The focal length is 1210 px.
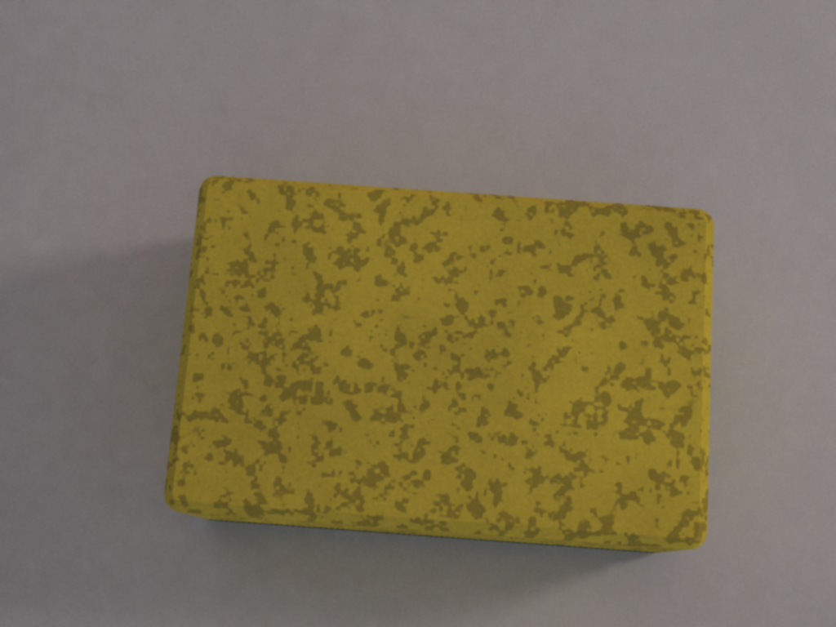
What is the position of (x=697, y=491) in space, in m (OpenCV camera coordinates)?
(0.053, 0.034, 0.230)

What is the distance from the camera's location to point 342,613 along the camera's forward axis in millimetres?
264

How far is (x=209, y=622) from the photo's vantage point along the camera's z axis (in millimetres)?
263

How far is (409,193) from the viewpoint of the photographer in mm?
243

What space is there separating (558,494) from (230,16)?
14.3 centimetres

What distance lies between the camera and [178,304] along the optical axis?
0.913 ft

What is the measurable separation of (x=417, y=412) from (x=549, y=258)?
4.0 cm

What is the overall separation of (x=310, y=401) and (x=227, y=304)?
2.5 cm

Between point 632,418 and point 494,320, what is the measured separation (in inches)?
1.28

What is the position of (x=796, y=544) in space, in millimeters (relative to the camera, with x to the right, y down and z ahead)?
(83, 51, 267)

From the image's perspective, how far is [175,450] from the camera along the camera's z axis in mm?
232

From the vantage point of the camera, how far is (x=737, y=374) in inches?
10.81

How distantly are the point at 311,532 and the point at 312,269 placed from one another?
64 mm

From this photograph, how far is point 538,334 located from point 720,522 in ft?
0.224

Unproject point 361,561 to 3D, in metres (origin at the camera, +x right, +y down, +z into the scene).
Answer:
(-0.012, 0.054, 0.266)

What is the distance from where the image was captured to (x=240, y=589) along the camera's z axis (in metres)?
0.265

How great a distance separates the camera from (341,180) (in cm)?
28.5

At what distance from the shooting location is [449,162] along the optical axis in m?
0.285
